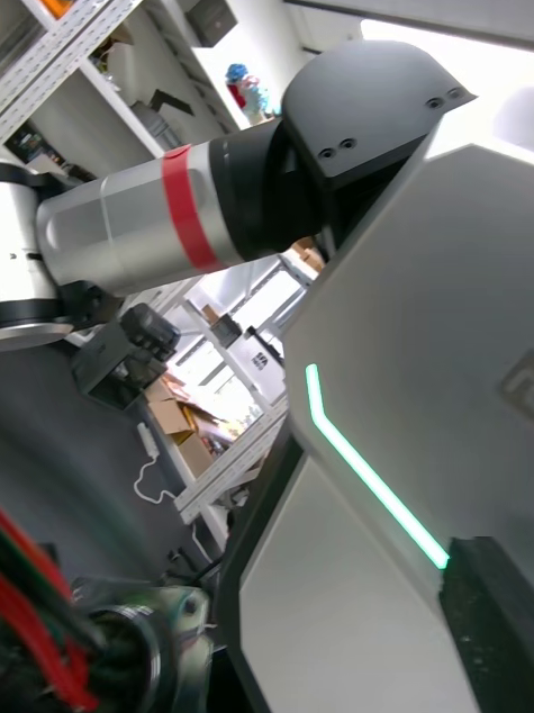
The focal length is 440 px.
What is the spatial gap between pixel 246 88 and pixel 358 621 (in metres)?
3.06

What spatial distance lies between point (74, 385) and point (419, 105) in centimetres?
291.4

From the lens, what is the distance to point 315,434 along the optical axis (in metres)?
0.16

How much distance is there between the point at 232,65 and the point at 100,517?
263.6cm

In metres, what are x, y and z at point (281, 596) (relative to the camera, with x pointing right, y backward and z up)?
(0.006, -0.179, -0.098)

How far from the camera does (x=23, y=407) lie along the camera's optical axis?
2.15 m

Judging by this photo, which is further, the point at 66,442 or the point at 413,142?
the point at 66,442

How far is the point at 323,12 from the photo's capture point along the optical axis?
2.80m

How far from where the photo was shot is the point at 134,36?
95.52 inches

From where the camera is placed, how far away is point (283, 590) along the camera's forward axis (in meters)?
0.18

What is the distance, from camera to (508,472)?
0.12 m

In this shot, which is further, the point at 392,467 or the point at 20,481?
the point at 20,481

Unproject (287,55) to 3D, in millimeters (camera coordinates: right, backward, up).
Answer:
(143, -3051, 2109)

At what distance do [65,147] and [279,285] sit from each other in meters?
1.91

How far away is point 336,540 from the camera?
0.17 m

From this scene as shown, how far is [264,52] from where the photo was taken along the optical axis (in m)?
2.92

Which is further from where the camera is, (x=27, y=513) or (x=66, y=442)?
(x=66, y=442)
